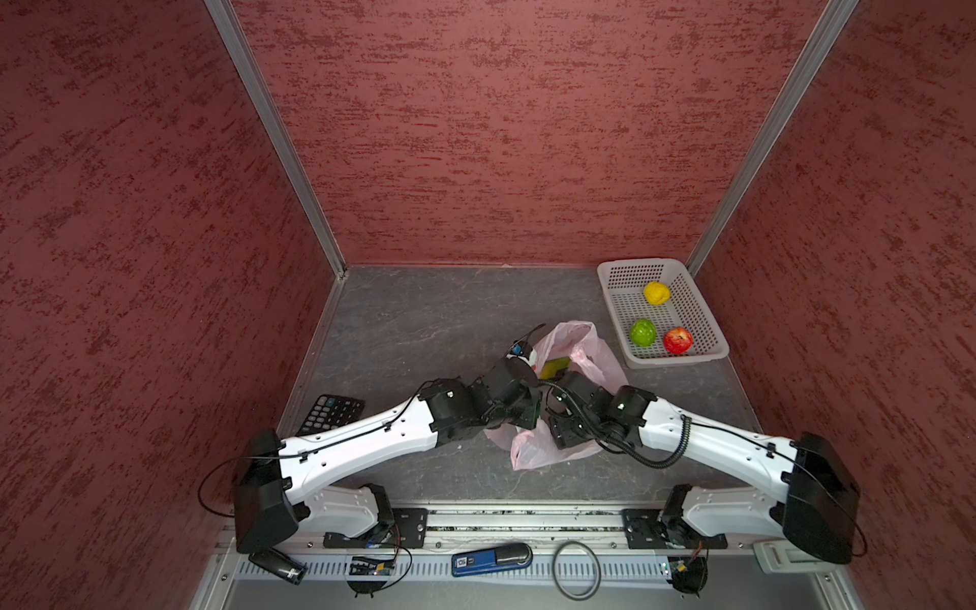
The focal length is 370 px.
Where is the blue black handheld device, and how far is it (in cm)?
(516, 554), 67.6 cm
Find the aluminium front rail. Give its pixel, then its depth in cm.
(577, 529), 76.5 cm
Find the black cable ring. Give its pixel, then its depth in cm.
(573, 542), 73.6 cm
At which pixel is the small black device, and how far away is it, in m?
(283, 566), 0.684 m
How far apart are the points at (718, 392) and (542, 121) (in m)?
0.82
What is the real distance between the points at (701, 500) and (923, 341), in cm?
43.5
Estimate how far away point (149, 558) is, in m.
0.59
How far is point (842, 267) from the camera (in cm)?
72.7
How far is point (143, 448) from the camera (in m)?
0.58
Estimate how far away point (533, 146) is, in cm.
94.7
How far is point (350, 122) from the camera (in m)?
0.90
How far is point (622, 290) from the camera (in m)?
1.16
